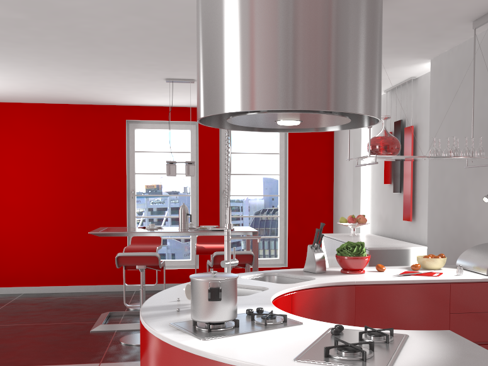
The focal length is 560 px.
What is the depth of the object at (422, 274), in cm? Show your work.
Opposite edges: (396, 274), (441, 275)
Physical size ≈ 28.6 cm
Size in the image = sqrt((441 - 396)^2 + (275 - 274)^2) = 45 px
Depth = focal length * physical size / size in the image = 560 * 28.6 / 45 = 355.9 cm
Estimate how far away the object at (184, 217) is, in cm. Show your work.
Opposite edges: (184, 203), (184, 231)
Physical size ≈ 30.1 cm
Size in the image = 231 - 203 = 28 px
Depth = focal length * physical size / size in the image = 560 * 30.1 / 28 = 602.0 cm
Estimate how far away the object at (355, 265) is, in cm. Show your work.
Opposite edges: (335, 257), (370, 258)
Physical size ≈ 22.4 cm
Size in the image = sqrt((370 - 335)^2 + (258 - 257)^2) = 35 px
Depth = focal length * physical size / size in the image = 560 * 22.4 / 35 = 358.4 cm
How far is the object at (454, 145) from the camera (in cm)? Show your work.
Opposite edges: (453, 136), (455, 157)
Physical size ≈ 13.2 cm
Size in the image = sqrt((455 - 453)^2 + (157 - 136)^2) = 21 px
Depth = focal length * physical size / size in the image = 560 * 13.2 / 21 = 352.0 cm
